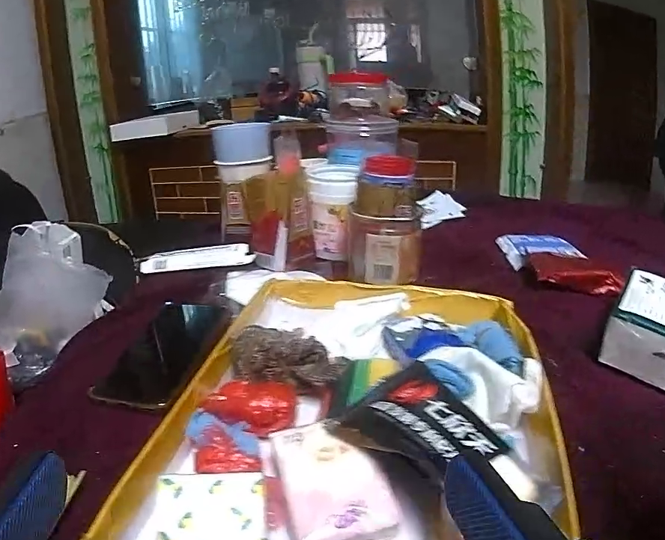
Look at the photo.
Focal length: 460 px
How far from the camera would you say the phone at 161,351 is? The distance between the lens and the phone at 161,351 is 370 millimetres.
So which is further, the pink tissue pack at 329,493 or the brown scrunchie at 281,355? Between the pink tissue pack at 329,493 and the brown scrunchie at 281,355, the one lying at greater depth is the brown scrunchie.
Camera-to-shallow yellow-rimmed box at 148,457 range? From the viewpoint of this photo, the shallow yellow-rimmed box at 148,457 is 220 millimetres away.
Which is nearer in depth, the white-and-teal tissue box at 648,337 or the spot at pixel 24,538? When the white-and-teal tissue box at 648,337 and the spot at pixel 24,538 are compared by distance to the camera, the closer is the spot at pixel 24,538.
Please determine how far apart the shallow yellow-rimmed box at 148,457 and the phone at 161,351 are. The real-world distance between the shallow yellow-rimmed box at 148,457 and the phone at 161,351 is approximately 160 millimetres.
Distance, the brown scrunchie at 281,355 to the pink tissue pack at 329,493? In the real scene, the brown scrunchie at 281,355 and the pink tissue pack at 329,493 are separated by 117 millimetres, point to point.
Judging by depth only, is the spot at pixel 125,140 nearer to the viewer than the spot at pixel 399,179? No.
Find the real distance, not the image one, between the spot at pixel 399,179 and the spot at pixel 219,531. The 3D distance between the spot at pixel 399,179 and the spot at pixel 219,531 comes to 371 millimetres.
